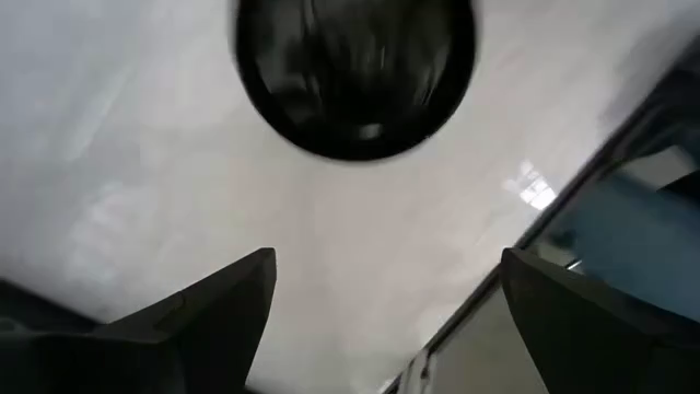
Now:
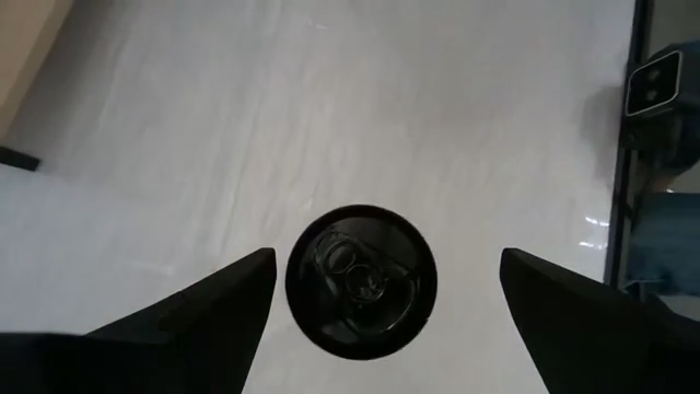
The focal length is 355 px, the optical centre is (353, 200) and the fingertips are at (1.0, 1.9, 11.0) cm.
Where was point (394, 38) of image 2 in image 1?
out of view
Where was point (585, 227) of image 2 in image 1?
[559, 161]
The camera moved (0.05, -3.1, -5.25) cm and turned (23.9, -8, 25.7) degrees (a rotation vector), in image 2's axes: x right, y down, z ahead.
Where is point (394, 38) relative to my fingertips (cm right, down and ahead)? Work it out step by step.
Match in image 1: out of view, so can't triangulate
Estimated depth ≈ 31.2 cm
Right of the camera = (x - centre x) · depth / focal length = (394 - 353) · 31.2 / 355 = 3.6 cm
Down from the camera = (y - centre y) · depth / focal length = (38 - 200) · 31.2 / 355 = -14.2 cm
Offset = (right, down, depth) - fingertips = (3.6, -14.2, 31.2) - (1.0, 1.9, 11.0) = (2.6, -16.1, 20.2) cm
Between the fingers? no
